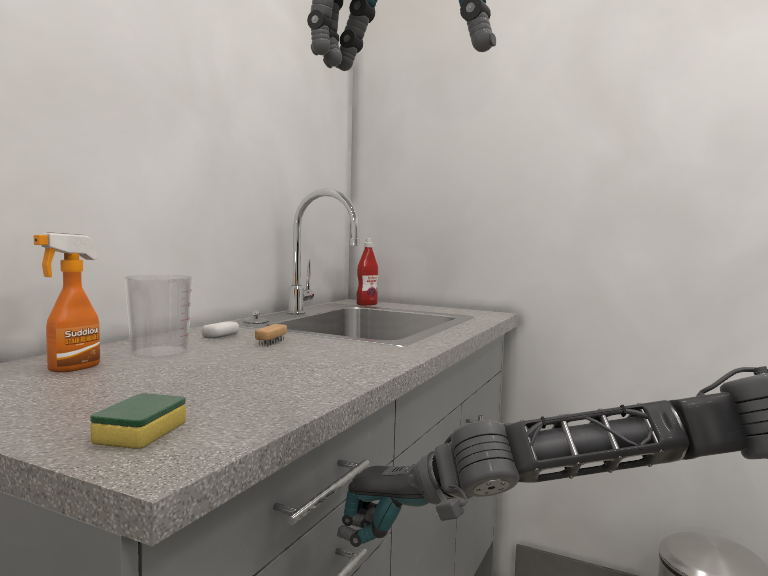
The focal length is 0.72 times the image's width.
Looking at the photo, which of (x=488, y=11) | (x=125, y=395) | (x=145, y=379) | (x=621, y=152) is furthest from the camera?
(x=621, y=152)

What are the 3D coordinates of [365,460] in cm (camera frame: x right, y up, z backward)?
(-2.8, -26.5, -85.9)

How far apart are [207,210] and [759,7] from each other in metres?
1.51

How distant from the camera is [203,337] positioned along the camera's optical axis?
1.24m

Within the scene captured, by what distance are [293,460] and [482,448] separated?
228 mm

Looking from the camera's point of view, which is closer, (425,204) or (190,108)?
(190,108)

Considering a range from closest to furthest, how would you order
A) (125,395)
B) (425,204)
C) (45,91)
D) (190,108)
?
(125,395)
(45,91)
(190,108)
(425,204)

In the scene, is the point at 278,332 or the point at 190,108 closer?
the point at 278,332

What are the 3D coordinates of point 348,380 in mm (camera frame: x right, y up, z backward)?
(-58, -150, -909)

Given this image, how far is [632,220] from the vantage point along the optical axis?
1.62 metres

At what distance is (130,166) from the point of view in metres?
1.17

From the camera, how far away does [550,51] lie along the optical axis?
5.519ft

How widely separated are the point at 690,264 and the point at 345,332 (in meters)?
1.02

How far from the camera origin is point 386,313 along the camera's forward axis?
175.6cm

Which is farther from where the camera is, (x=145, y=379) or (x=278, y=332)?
(x=278, y=332)

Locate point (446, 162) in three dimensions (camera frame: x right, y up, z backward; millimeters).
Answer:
(207, 415, -1849)

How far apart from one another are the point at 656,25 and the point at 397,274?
106.4cm

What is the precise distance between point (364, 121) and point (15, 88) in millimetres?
1185

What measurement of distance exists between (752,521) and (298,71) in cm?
182.1

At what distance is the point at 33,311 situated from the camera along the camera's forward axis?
100.7 cm

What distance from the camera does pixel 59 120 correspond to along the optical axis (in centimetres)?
102.7

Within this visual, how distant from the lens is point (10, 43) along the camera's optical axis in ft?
3.09

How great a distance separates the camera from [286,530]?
2.448 feet
